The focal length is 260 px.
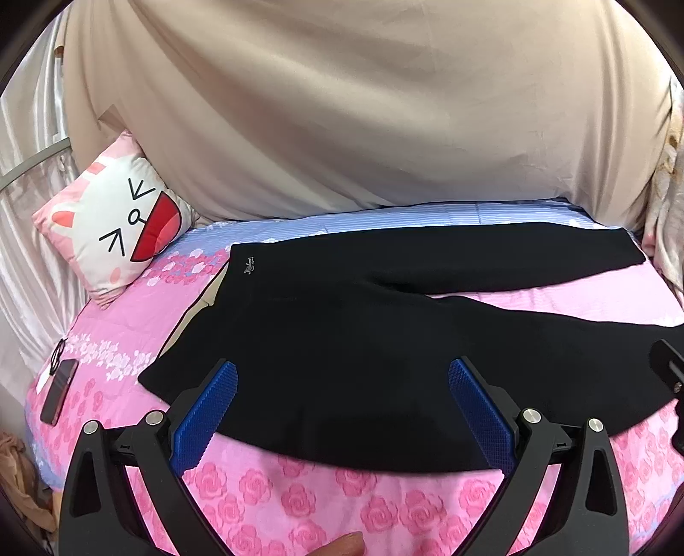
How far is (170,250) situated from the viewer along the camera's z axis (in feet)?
1.820

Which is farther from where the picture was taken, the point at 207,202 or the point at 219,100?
the point at 207,202

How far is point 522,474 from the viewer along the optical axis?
42mm

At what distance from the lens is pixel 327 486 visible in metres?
0.165

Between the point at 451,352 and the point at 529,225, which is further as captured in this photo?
the point at 529,225

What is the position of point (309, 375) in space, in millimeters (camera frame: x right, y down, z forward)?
(-32, 85, 242)

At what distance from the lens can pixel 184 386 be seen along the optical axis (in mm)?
237

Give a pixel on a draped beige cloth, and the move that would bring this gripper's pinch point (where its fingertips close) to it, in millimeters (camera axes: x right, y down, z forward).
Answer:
(364,107), offset (31, -288, 182)

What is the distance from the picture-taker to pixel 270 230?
1.667ft

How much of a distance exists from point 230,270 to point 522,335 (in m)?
0.430

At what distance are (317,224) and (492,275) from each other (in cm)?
31.8

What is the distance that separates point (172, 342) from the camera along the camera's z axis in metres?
0.295

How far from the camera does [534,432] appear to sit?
5.4 cm

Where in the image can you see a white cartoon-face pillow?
[116,223]

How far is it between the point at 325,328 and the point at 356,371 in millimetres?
64

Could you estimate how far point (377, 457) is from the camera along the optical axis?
178 mm

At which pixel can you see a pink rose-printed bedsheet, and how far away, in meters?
(325, 501), 0.155 meters

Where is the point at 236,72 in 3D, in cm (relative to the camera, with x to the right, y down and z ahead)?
(-16.2, -32.7, 28.2)

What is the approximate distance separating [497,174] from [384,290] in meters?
0.318
